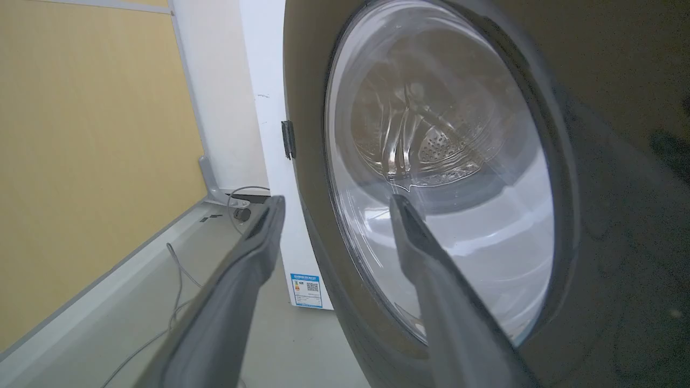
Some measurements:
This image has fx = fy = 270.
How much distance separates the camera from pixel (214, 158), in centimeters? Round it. 113 cm
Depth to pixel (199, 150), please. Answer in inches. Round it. 42 in
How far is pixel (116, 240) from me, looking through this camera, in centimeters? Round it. 77 cm
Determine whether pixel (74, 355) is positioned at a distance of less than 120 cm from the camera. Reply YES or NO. YES
